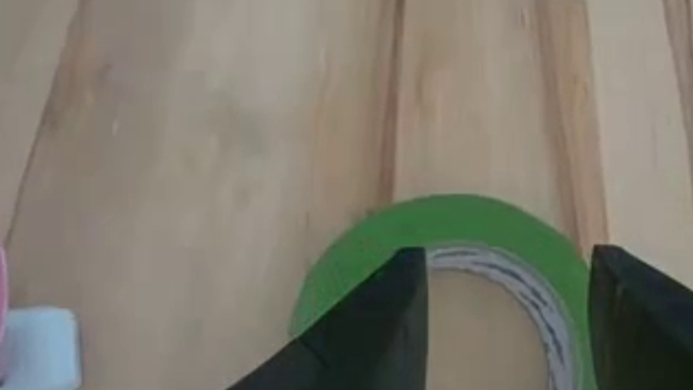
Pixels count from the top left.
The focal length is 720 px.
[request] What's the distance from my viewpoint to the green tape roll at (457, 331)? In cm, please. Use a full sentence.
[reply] Looking through the camera, the green tape roll at (457, 331) is about 27.5 centimetres away.
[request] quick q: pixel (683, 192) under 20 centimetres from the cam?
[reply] No.
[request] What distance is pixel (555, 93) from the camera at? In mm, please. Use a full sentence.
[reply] Pixel (555, 93) sits 321 millimetres from the camera.
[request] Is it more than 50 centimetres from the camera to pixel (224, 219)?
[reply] No.
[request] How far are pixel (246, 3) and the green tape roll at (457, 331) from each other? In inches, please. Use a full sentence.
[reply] The distance from pixel (246, 3) to the green tape roll at (457, 331) is 6.7 inches.
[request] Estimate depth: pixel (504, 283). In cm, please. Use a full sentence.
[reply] The distance from the camera to pixel (504, 283) is 28.0 centimetres.
